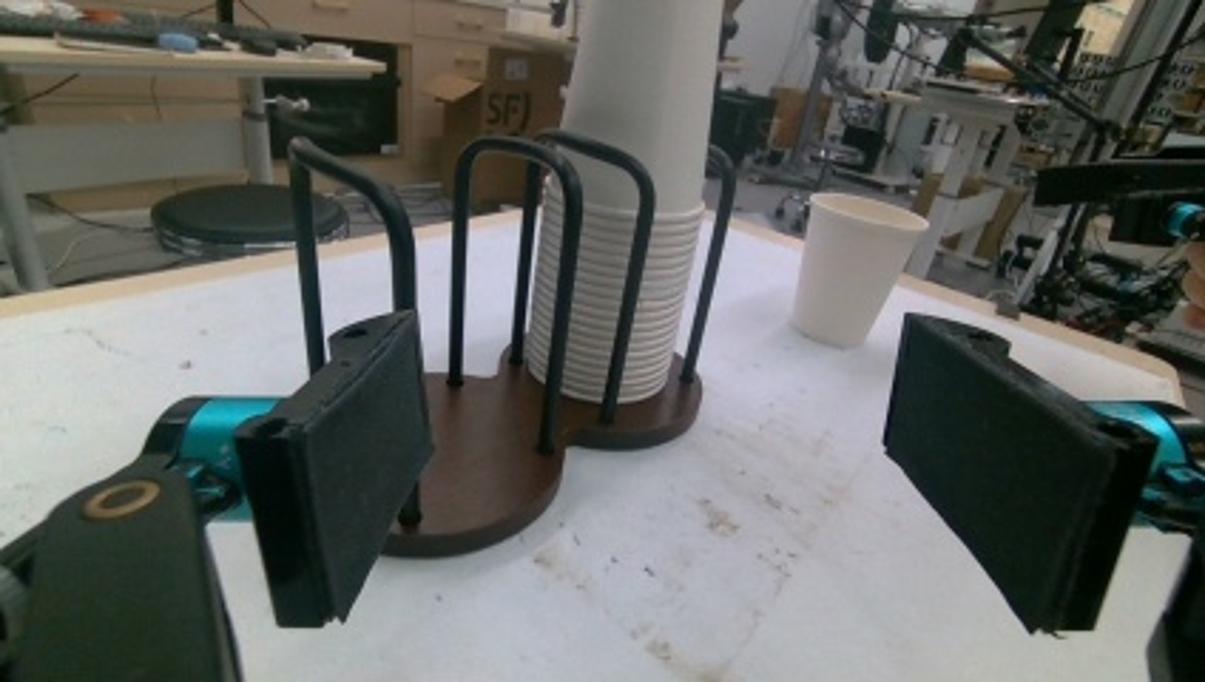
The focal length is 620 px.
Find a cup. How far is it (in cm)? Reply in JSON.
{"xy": [865, 234], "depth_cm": 38.5}
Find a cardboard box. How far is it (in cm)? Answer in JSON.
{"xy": [504, 106], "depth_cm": 261.4}
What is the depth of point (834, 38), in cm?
410.4
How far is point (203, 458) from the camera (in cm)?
7.6
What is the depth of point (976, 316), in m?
0.534
